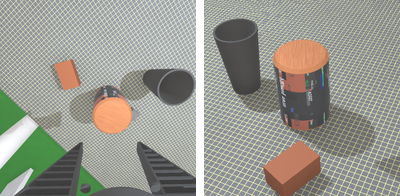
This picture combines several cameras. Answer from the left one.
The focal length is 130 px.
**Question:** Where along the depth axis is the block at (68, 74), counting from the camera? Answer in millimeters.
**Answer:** 282 mm.

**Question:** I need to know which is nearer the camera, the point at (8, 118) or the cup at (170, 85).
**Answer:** The cup at (170, 85).

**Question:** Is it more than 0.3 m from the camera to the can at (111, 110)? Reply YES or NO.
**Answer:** NO.

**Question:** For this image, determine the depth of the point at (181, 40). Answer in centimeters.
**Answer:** 28.8 cm.

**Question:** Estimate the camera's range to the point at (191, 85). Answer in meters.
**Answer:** 0.218 m.

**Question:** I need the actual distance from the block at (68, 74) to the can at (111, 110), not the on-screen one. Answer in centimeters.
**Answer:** 13.0 cm.

